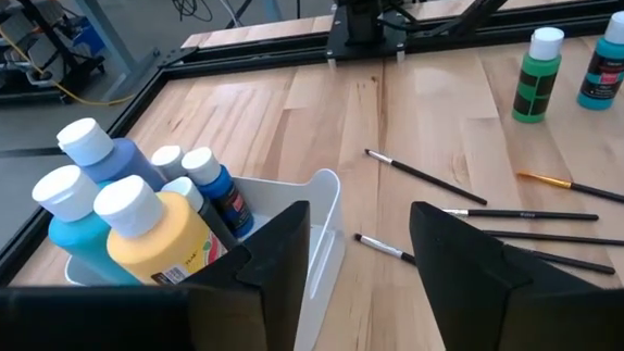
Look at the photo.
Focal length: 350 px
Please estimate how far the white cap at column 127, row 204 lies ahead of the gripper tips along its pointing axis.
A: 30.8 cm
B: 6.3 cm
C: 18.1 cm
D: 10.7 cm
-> B
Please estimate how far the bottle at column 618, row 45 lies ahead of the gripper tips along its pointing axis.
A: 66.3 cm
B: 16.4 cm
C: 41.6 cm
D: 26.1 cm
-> D
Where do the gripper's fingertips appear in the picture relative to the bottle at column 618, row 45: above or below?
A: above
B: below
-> B
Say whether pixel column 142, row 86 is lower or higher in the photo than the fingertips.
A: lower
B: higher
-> B
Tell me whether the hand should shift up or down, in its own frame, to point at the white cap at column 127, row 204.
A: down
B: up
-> A
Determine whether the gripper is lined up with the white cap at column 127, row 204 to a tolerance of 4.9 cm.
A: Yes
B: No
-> B
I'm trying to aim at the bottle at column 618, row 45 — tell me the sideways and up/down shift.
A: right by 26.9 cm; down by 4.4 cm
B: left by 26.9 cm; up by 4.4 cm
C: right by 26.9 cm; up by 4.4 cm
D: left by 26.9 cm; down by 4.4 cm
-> C
